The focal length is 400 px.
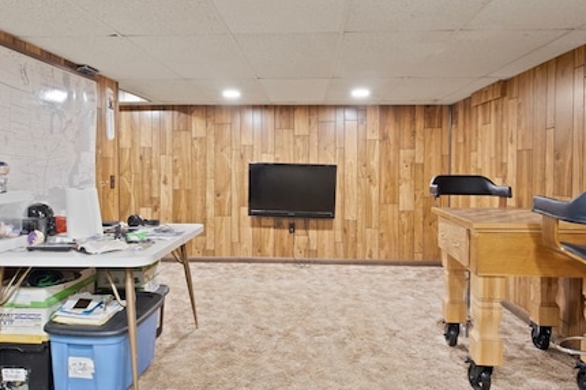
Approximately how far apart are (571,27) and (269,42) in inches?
70.3

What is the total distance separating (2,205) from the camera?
2.28m

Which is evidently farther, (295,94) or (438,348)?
(295,94)

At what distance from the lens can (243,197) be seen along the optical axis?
5.19 meters

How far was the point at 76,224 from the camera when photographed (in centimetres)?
252

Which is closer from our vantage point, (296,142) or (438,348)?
(438,348)

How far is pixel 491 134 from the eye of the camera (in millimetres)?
3983

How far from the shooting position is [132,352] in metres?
2.05

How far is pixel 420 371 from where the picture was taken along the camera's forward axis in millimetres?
2521

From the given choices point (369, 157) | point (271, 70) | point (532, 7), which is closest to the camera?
point (532, 7)

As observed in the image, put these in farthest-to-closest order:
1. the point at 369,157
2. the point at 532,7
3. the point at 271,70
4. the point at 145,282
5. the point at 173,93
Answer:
the point at 369,157 > the point at 173,93 > the point at 271,70 > the point at 145,282 > the point at 532,7

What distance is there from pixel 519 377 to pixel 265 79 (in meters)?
2.95

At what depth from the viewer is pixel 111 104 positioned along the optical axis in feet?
11.7

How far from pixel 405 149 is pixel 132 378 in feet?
13.4

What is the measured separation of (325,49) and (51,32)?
1.72 m

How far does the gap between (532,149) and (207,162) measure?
3.63m

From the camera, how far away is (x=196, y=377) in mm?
2414

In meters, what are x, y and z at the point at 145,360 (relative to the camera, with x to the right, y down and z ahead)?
(-0.90, 1.00, 2.43)

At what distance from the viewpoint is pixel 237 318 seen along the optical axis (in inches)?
132

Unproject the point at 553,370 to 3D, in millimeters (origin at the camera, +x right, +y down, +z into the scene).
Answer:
(1632, 1092, 2571)

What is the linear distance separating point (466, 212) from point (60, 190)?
284cm

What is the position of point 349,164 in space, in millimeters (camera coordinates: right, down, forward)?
(729, -406, 5144)

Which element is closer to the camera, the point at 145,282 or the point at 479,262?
the point at 479,262
